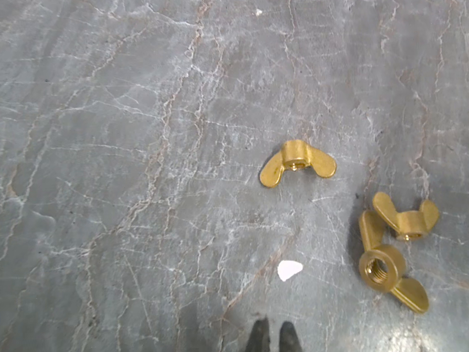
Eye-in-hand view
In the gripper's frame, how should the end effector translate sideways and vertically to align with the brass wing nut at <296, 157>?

right: 0.011 meters and up: 0.029 meters

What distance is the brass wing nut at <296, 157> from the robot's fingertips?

0.074 meters

